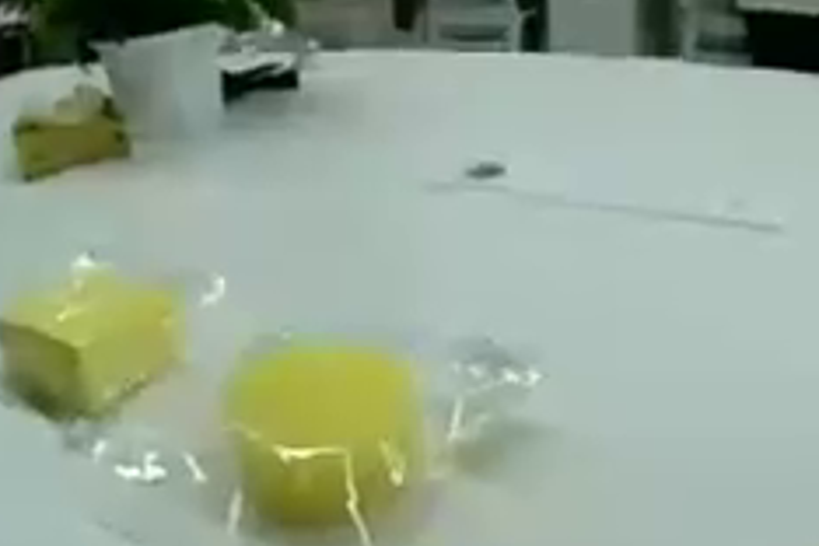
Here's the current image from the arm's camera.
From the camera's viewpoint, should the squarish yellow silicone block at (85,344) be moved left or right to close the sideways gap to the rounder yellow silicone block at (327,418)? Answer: Right.
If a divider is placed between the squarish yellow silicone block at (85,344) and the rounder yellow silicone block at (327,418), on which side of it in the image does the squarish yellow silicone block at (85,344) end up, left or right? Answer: Left.
